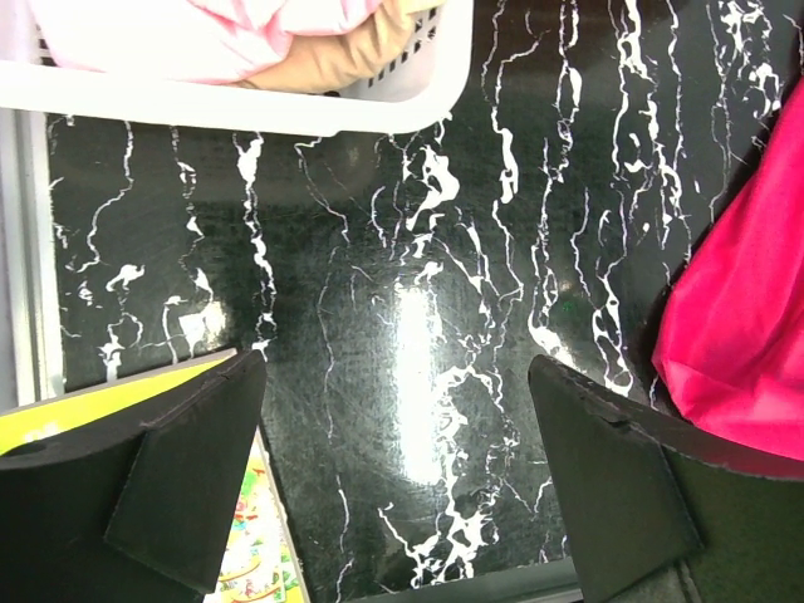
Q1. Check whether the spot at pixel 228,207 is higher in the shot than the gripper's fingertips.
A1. Yes

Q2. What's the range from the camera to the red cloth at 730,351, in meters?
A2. 0.388 meters

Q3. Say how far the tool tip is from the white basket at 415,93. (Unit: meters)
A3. 0.147 meters

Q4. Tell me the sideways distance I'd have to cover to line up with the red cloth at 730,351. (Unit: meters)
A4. Right: 0.262 meters

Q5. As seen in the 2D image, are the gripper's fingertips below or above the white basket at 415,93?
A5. Below

